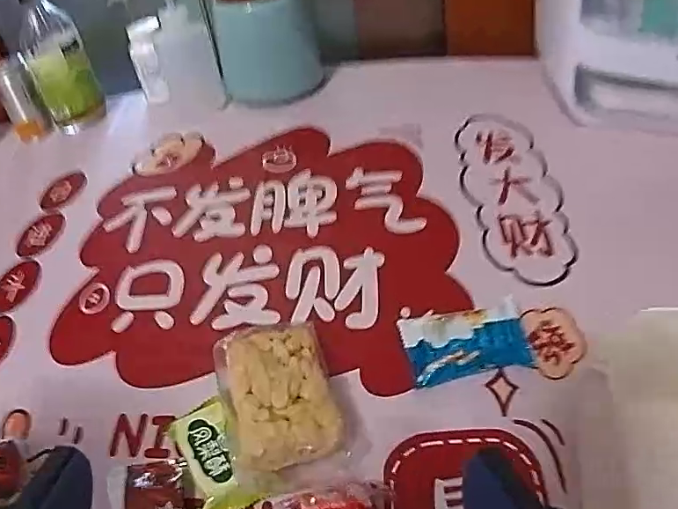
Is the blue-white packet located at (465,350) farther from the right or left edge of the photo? left
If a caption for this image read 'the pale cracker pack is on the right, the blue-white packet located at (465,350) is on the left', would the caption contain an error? yes
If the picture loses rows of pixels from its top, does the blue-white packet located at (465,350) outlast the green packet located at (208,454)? no
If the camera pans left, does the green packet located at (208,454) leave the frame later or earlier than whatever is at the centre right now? later
